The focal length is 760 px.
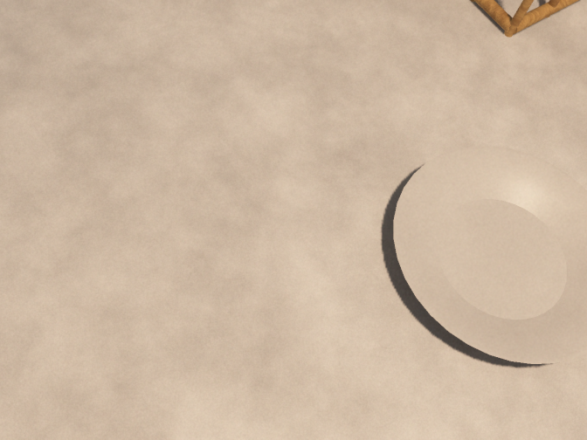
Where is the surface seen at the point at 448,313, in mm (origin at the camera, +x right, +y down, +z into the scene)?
(105, 64, 521)

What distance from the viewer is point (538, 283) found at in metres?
0.56

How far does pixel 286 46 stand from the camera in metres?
0.63

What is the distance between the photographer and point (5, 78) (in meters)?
0.57

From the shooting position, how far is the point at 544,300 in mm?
552

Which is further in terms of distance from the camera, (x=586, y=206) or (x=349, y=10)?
(x=349, y=10)

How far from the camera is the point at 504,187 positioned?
0.59 m

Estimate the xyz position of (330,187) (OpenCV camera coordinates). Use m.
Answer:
(0.028, -0.025, 0.573)

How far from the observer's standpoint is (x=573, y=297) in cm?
55.4

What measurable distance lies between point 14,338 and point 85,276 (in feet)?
0.20

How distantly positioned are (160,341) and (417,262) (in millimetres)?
185

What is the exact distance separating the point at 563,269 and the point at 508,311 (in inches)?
2.37

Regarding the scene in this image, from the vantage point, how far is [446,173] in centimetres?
57.9

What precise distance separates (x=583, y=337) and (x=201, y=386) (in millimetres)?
261

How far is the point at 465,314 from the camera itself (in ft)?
1.73

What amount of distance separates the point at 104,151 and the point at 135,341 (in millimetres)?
149

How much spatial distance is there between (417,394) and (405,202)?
0.14 meters

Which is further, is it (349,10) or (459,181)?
(349,10)

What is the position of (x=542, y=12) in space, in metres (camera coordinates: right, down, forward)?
(0.221, -0.185, 0.687)

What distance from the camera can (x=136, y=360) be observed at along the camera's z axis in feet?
1.58
